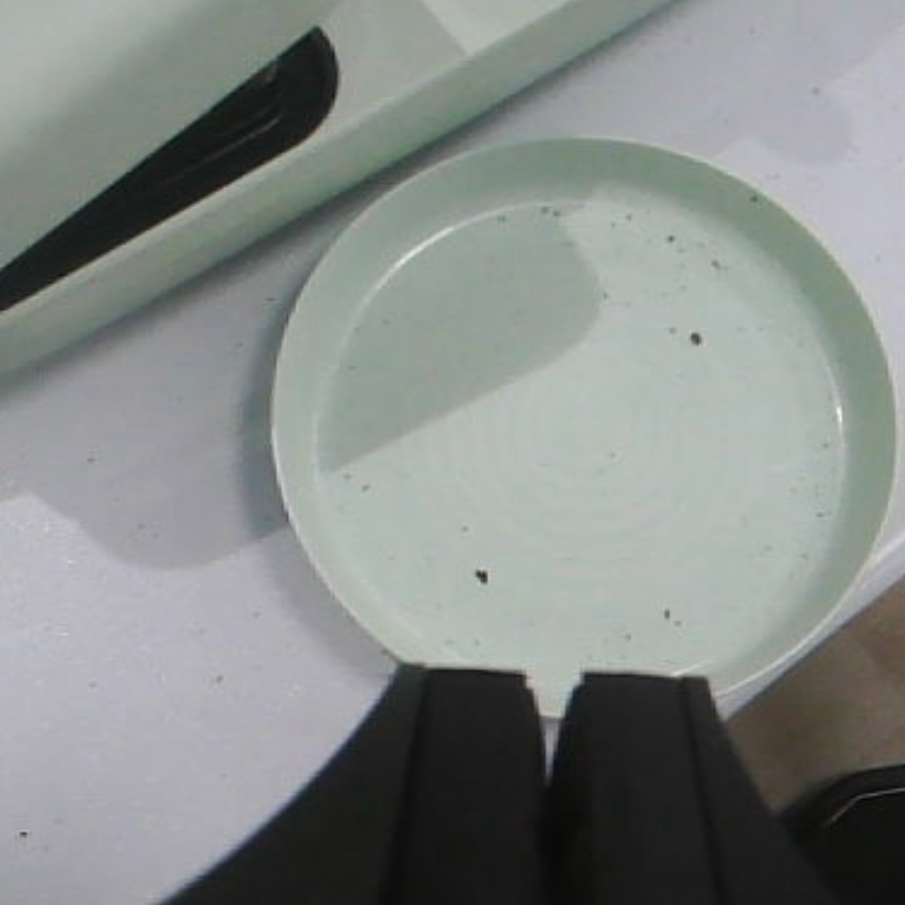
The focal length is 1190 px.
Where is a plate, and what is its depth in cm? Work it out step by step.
Position in the image: (588, 425)
Edge pixels: (277, 462), (889, 385)
Size in pixels = sqrt((889 - 277)**2 + (462 - 385)**2) = 617 px
Actual size ~ 18.3 cm
Distance from the camera = focal length * actual size / size in pixels = 1190 * 18.3 / 617 = 35.3 cm
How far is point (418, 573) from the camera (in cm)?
34.5
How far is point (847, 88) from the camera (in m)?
0.418
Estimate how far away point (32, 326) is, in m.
0.316
